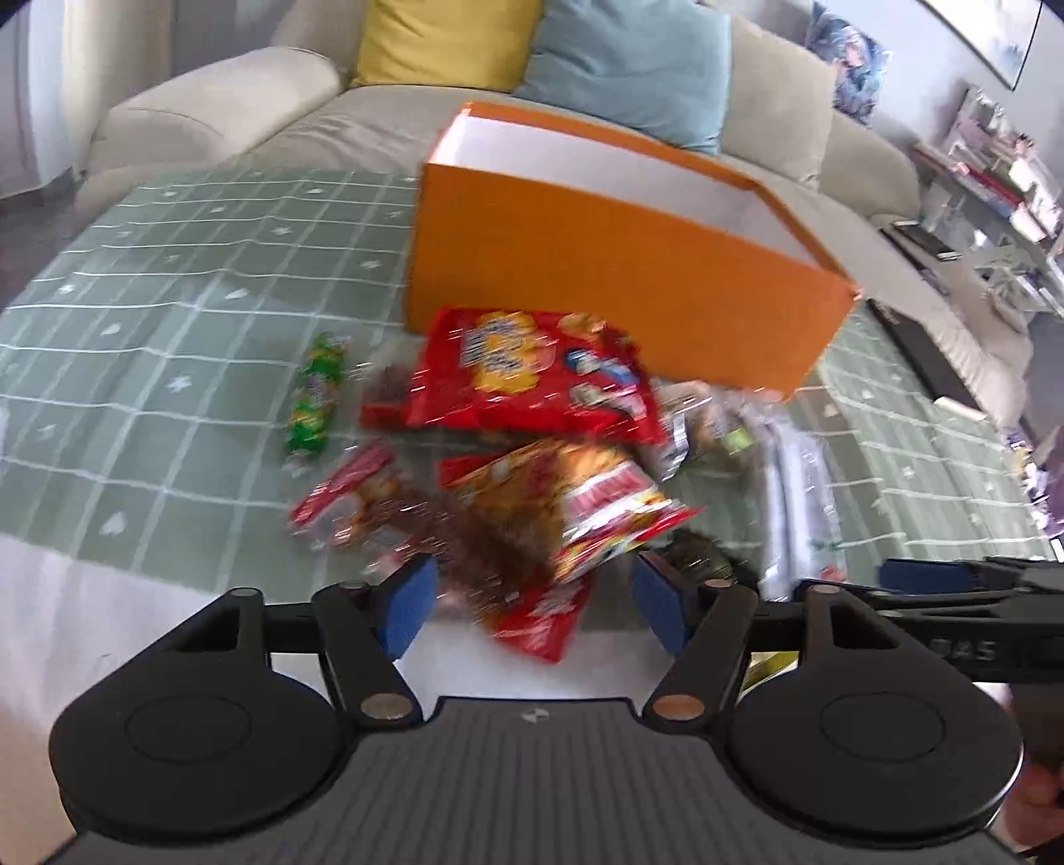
<question>Is the light blue cushion at pixel (648, 67) to the right of the yellow cushion at pixel (452, 43) or to the left of it, in the image?
A: right B: left</question>
<answer>A</answer>
<question>Tell me whether the red snack bag at pixel (548, 373) has to head closer to the camera or farther from the camera to reach the yellow cushion at pixel (452, 43).
A: closer B: farther</question>
<answer>B</answer>
<question>Within the camera frame, is the red snack bag at pixel (548, 373) situated up or down from the yellow cushion at pixel (452, 43)?
A: down B: up</question>
<answer>A</answer>
<question>In camera depth, does carrying the orange box at pixel (537, 211) to the light blue cushion at pixel (648, 67) take it farther from the lens or closer to the lens?
A: farther B: closer</question>
<answer>A</answer>
<question>To land on the light blue cushion at pixel (648, 67), should the orange box at pixel (537, 211) move up or down on screen?
A: down B: up</question>
<answer>B</answer>
